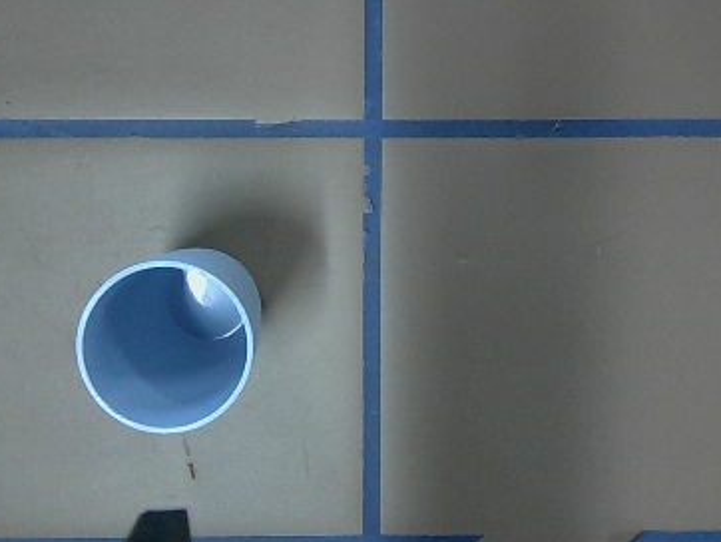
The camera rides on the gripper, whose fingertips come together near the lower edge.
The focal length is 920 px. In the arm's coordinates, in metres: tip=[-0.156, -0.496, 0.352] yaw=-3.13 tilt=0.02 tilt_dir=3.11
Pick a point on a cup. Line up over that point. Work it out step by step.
Cup: pixel (164, 343)
Going straight down, the gripper lands at: (406, 237)
Gap right in the picture ≈ -0.133 m
Gap up in the picture ≈ -0.053 m
Picture right, in the arm's axes = (cos(yaw), sin(yaw)) = (cos(-3.13), sin(-3.13)) = (-1.000, -0.012)
Picture up, in the arm's axes = (-sin(yaw), cos(yaw)) = (0.012, -1.000)
Move = gap right × picture right + gap up × picture up = -0.133 × (-1.000, -0.012) + (-0.053) × (0.012, -1.000) = (0.132, 0.055) m
New position = tip + move = (-0.156, -0.496) + (0.132, 0.055) = (-0.024, -0.441) m
Distance to move = √(0.132² + 0.055²) = 0.143 m
Lined up before the move (within 0.02 m)? 0.143 ≥ 0.02, so no
